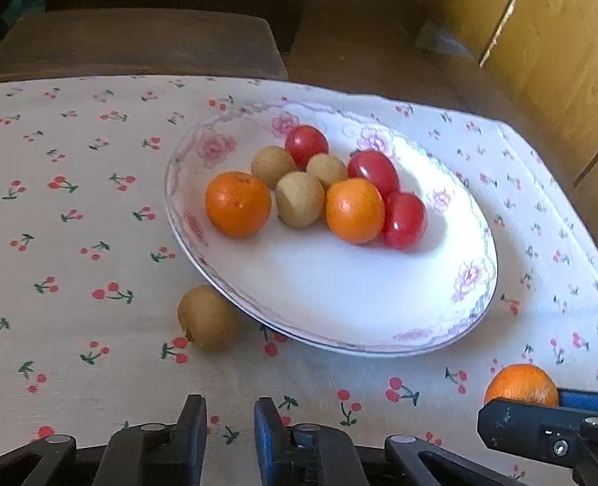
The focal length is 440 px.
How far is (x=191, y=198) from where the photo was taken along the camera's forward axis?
8.61 inches

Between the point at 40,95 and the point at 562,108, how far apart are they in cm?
89.8

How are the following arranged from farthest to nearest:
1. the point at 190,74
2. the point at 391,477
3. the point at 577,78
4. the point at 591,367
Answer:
the point at 577,78 → the point at 190,74 → the point at 591,367 → the point at 391,477

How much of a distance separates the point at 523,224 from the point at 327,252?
0.19 meters

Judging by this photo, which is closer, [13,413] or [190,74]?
[13,413]

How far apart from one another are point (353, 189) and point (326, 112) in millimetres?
86

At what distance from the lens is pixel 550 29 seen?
0.76 metres

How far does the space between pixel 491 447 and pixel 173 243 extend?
17.9 cm

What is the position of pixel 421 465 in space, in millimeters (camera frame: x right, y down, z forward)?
(27, 45, 81)

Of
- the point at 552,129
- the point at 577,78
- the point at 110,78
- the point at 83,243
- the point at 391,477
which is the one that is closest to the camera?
the point at 391,477

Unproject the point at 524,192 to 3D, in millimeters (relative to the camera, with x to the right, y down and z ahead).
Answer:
(205, -51, 360)

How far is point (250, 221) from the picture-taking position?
0.22m

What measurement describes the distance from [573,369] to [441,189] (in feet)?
0.49

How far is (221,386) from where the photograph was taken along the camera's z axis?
0.595 ft

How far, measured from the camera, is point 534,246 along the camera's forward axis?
12.33 inches

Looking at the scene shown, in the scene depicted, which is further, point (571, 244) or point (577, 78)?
point (577, 78)

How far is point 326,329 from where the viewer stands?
0.663ft

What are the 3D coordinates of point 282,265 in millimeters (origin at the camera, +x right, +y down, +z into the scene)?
(-8, 12, 227)

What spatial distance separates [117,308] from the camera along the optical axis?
0.19m

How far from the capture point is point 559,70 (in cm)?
75.4

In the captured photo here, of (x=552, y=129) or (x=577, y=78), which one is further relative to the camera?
(x=552, y=129)

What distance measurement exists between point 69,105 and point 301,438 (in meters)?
0.29

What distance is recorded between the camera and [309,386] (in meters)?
0.19
